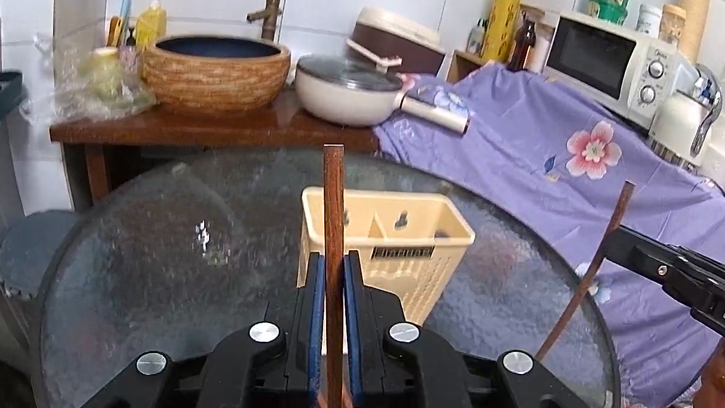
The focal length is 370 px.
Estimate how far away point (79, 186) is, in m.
0.801
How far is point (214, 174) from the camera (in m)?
0.619
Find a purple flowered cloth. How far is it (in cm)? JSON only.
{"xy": [547, 155], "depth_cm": 88.1}
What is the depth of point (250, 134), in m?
0.788
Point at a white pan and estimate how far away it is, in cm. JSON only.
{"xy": [338, 89], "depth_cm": 83.6}
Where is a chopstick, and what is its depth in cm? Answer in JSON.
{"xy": [623, 206], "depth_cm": 15.1}
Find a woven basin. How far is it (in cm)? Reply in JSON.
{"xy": [195, 73], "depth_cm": 72.8}
